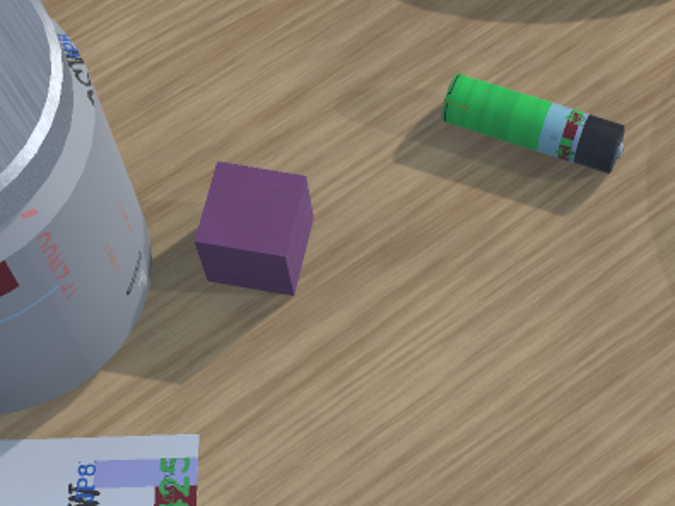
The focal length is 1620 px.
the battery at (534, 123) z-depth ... 44.7 centimeters
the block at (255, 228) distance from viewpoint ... 42.6 centimeters
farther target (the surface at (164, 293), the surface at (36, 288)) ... The surface at (164, 293)
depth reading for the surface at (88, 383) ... 43.6 centimeters
